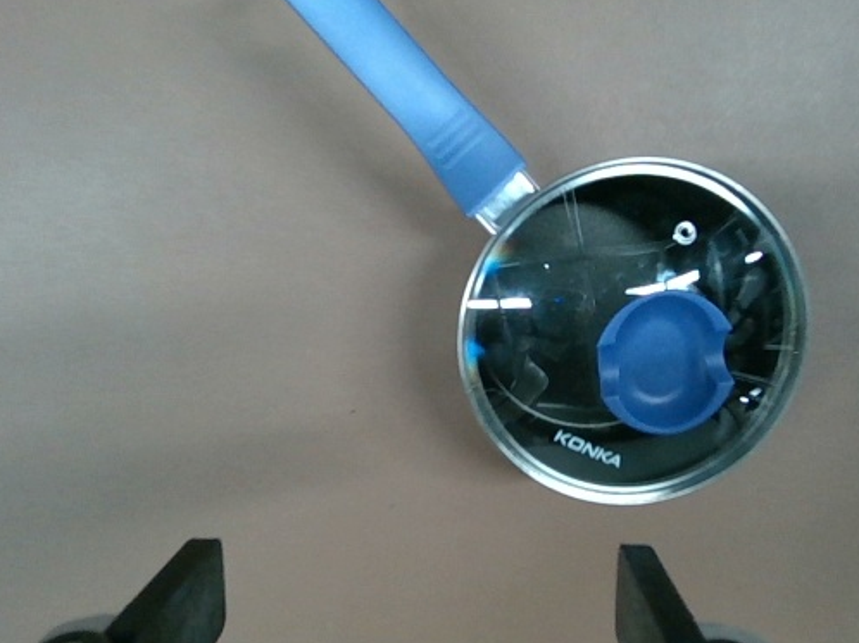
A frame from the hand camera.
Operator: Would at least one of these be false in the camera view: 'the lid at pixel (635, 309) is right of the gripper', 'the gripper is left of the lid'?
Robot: no
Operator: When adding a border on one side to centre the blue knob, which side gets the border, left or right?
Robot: right
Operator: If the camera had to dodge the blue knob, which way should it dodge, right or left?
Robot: left
